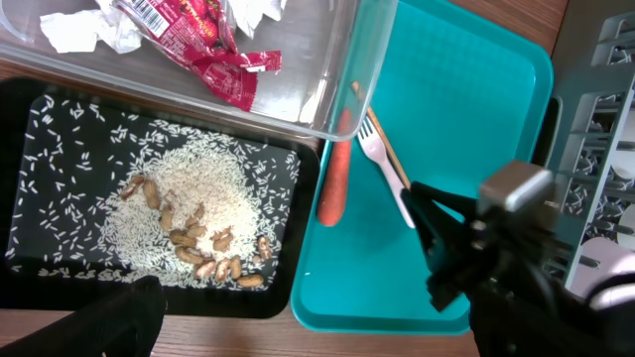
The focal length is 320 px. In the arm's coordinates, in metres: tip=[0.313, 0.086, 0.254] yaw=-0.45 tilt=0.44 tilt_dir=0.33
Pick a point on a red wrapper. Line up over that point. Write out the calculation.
Red wrapper: at (203, 45)
Where the gripper would land: (238, 176)
Error right in the picture ≈ -0.031 m
Error up in the picture ≈ 0.121 m
Picture right, in the arm's axes = (cos(yaw), sin(yaw)) = (cos(-0.45), sin(-0.45)) = (0.900, -0.435)
Picture up, in the arm's axes = (-sin(yaw), cos(yaw)) = (0.435, 0.900)
Move = error right × picture right + error up × picture up = -0.031 × (0.900, -0.435) + 0.121 × (0.435, 0.900) = (0.025, 0.122) m
Goal = tip + move = (0.313, 0.086) + (0.025, 0.122) = (0.338, 0.208) m
Distance to move = √(0.025² + 0.122²) = 0.125 m
Lined up before moving (within 0.02 m)? 0.125 ≥ 0.02, so no
